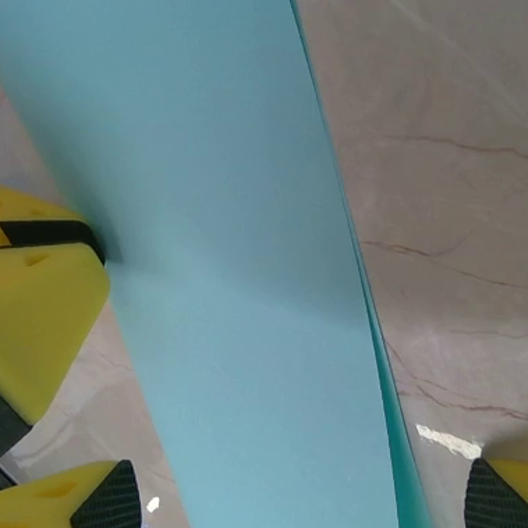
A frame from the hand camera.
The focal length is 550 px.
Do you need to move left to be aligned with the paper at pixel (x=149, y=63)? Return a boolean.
true
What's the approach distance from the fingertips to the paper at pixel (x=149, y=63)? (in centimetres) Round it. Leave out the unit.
4
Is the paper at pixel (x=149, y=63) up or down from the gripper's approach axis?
up
